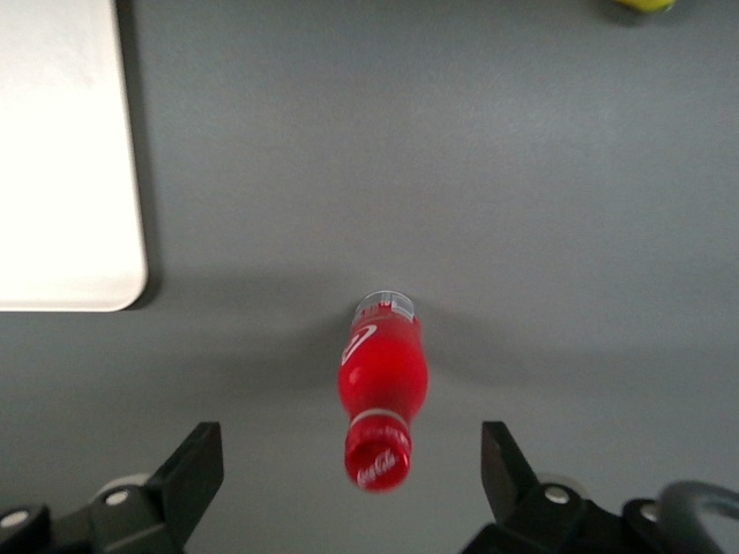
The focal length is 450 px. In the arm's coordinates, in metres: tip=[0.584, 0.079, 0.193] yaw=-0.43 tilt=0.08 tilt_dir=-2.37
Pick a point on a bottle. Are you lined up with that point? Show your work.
Bottle: at (383, 374)
Where the gripper would land: (363, 336)
Gap right in the image ≈ 0.011 m
Gap up in the image ≈ -0.010 m
Image right, in the arm's axes = (cos(yaw), sin(yaw)) = (cos(-0.43), sin(-0.43)) = (0.909, -0.417)
Image up, in the arm's axes = (-sin(yaw), cos(yaw)) = (0.417, 0.909)
Move = gap right × image right + gap up × image up = 0.011 × (0.909, -0.417) + (-0.010) × (0.417, 0.909) = (0.006, -0.014) m
Target = tip + move = (0.584, 0.079) + (0.006, -0.014) = (0.590, 0.065) m
Length of the move = √(0.006² + (-0.014)²) = 0.015 m
Lined up (within 0.02 m)? 0.015 < 0.02, so yes
